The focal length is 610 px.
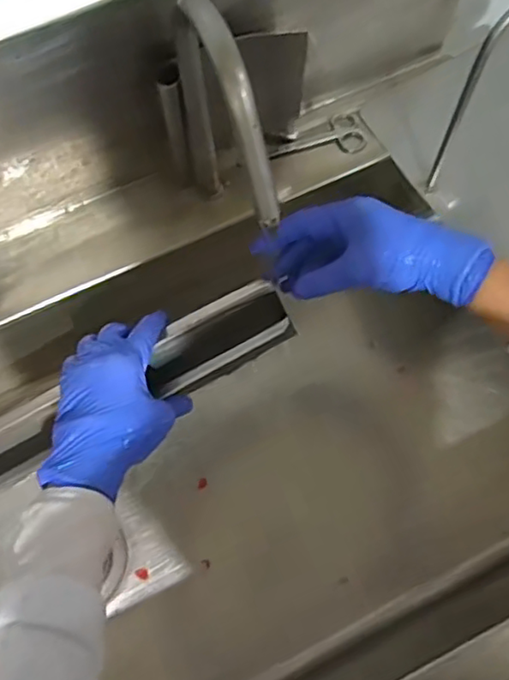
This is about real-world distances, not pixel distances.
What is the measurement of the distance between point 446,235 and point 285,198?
0.268 m

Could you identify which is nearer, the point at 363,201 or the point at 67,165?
the point at 363,201

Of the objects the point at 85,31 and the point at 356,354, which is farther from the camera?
the point at 356,354

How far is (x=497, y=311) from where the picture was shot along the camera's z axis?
44.0cm

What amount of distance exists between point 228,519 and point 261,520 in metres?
0.058

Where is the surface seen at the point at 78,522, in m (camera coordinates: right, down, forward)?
(-0.116, 0.120, 0.401)

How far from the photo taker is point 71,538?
1.290ft

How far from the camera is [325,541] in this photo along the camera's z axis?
104.6 centimetres

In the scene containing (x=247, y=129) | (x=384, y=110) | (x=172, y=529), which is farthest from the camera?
(x=172, y=529)

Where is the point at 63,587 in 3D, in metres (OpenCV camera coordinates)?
(-0.118, 0.153, 0.378)

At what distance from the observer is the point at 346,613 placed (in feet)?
3.342

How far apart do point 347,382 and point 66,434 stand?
66.2 centimetres

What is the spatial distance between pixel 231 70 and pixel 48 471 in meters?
0.293

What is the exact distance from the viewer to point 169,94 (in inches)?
19.85

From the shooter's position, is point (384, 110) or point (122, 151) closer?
point (122, 151)

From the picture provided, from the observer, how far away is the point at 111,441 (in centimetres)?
43.5

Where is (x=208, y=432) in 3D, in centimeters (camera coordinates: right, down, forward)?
(-7.9, 15.9, 105.0)

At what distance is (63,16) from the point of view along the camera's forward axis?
0.441 meters

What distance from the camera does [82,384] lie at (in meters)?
0.460

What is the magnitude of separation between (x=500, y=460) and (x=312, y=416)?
308mm

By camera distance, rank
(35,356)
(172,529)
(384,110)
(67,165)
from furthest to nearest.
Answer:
1. (172,529)
2. (35,356)
3. (384,110)
4. (67,165)

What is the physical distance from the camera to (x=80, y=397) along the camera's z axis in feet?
1.490

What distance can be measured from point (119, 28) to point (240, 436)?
0.718 meters
